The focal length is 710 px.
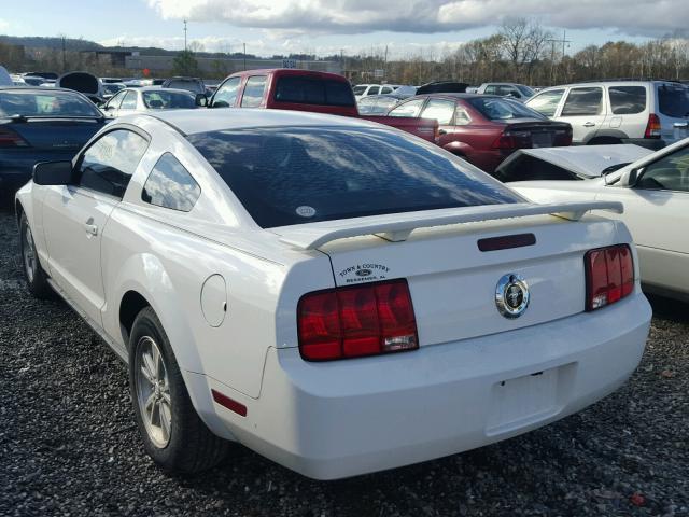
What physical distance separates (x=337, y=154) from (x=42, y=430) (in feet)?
6.27

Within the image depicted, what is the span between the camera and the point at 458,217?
2584 mm

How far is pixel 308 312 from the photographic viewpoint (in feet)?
7.45

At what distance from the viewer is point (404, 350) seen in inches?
92.7

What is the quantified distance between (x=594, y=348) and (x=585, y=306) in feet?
0.57

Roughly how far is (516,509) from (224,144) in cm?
198

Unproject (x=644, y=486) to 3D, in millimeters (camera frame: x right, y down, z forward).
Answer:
(1231, 935, 2928)

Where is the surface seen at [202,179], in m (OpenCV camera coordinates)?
(-0.60, -0.33, 3.00)

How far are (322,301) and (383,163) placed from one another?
4.16 ft

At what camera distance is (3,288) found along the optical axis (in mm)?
5754

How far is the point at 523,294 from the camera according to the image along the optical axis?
2572 millimetres

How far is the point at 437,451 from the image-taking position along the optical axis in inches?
95.5

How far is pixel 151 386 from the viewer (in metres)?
3.12

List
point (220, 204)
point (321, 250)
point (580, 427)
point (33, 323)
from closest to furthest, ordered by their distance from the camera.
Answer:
point (321, 250) → point (220, 204) → point (580, 427) → point (33, 323)

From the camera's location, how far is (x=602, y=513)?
274 centimetres

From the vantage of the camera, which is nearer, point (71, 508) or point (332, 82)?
point (71, 508)

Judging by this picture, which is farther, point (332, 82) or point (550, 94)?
point (550, 94)

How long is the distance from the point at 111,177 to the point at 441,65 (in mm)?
63553

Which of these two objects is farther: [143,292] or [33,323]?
[33,323]

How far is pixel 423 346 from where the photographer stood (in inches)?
93.8

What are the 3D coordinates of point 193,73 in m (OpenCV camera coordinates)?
(-14.64, -17.86, 69.00)

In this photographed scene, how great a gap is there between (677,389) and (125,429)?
2917mm

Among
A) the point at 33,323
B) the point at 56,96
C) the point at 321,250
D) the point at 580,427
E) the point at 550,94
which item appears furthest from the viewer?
the point at 550,94
